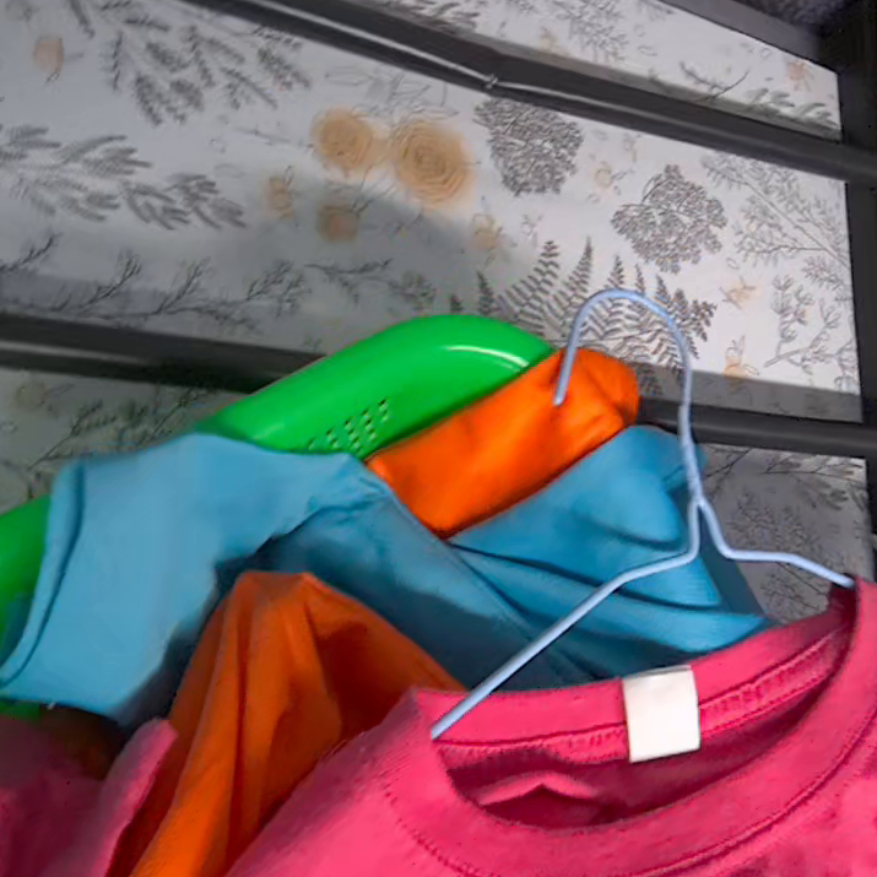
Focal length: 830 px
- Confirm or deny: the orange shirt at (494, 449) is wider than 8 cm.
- No.
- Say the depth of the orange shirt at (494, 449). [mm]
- 309 mm.
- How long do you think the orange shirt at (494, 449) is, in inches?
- 3.9 in.
